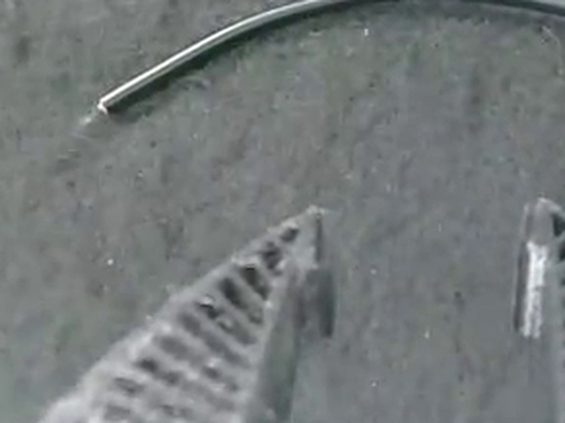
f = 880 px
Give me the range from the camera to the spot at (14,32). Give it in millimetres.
about 209 millimetres

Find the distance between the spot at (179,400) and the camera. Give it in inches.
about 3.8 inches

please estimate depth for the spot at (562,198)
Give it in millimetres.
about 178 millimetres

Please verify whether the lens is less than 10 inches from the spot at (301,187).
yes

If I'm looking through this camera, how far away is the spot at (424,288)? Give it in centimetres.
about 18.1 centimetres

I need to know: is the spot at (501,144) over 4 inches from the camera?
yes

